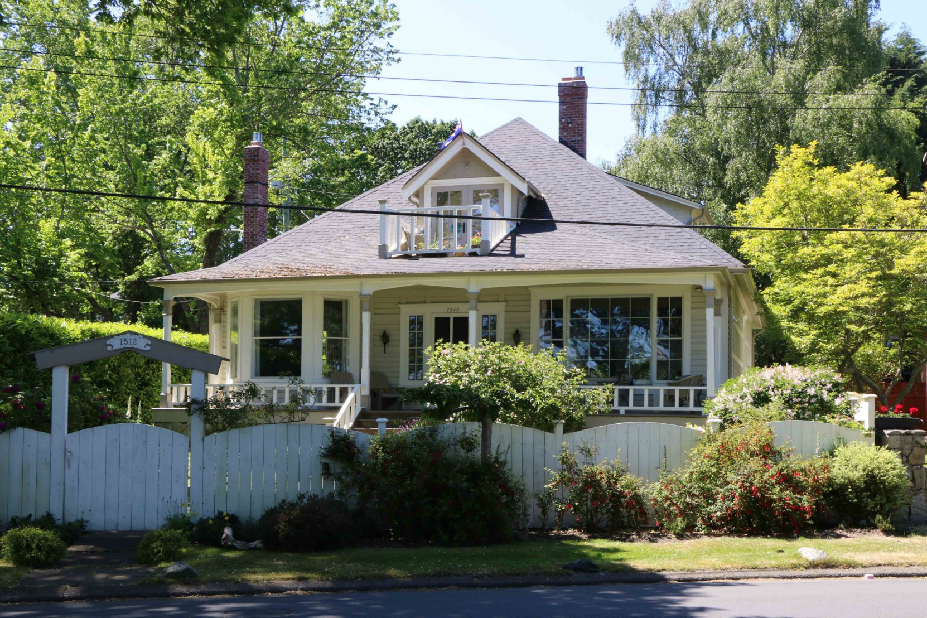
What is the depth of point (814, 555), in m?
9.633
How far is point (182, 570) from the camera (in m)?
8.781
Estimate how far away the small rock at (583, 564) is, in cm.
925.8
